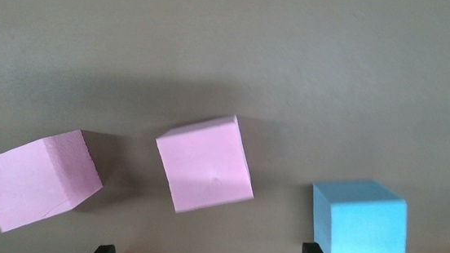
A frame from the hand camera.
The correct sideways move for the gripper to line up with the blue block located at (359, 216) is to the right.
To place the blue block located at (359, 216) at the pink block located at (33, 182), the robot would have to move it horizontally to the left in the image.
